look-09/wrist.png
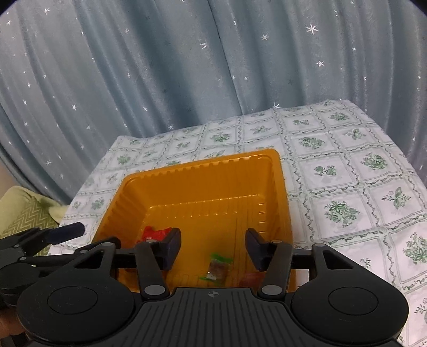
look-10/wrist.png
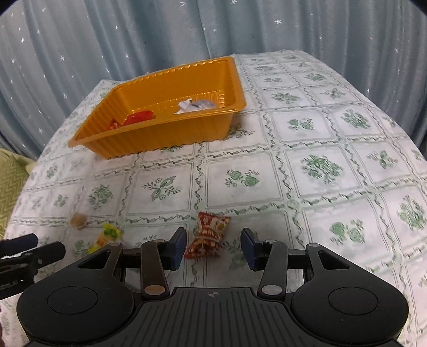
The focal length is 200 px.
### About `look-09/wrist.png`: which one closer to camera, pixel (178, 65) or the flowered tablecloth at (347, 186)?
the flowered tablecloth at (347, 186)

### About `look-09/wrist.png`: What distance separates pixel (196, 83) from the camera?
about 50 cm

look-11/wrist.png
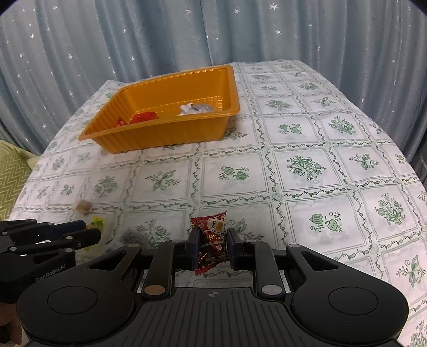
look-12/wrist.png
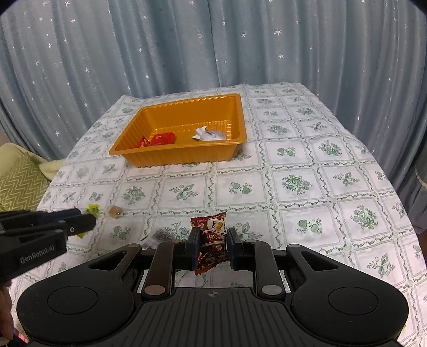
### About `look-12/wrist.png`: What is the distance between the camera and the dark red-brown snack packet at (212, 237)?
about 14 cm

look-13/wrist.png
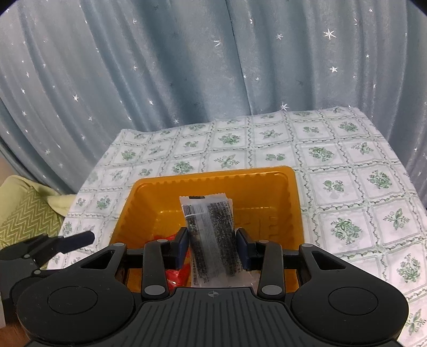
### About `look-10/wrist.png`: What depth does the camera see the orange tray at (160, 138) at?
about 27 cm

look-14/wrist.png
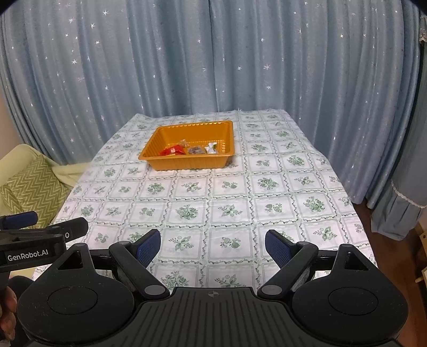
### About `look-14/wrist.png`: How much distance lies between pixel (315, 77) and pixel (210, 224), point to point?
about 93 cm

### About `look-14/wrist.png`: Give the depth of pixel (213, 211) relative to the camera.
about 46 cm

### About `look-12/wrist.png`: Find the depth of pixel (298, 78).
about 67 cm

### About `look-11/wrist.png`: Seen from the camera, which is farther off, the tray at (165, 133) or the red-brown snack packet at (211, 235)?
the tray

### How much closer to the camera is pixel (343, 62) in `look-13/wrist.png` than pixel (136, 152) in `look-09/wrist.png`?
20 cm

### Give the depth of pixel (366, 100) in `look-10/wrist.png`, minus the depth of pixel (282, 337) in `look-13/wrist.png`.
24 cm

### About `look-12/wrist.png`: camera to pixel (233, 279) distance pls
about 23 cm

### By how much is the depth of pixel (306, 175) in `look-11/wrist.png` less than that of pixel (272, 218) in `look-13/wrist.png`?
6 cm

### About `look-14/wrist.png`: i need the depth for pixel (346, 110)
about 88 cm

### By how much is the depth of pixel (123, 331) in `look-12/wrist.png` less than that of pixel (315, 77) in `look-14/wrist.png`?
79 cm

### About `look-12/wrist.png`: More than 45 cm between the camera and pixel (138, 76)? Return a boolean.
true

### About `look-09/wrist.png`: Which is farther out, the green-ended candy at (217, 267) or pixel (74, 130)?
pixel (74, 130)

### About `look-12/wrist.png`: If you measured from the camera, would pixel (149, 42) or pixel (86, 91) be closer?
pixel (149, 42)

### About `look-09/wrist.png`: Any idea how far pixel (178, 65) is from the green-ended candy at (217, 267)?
about 52 cm

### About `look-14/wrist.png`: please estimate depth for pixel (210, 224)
about 43 cm

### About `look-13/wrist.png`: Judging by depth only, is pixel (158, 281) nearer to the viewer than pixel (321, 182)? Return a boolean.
true

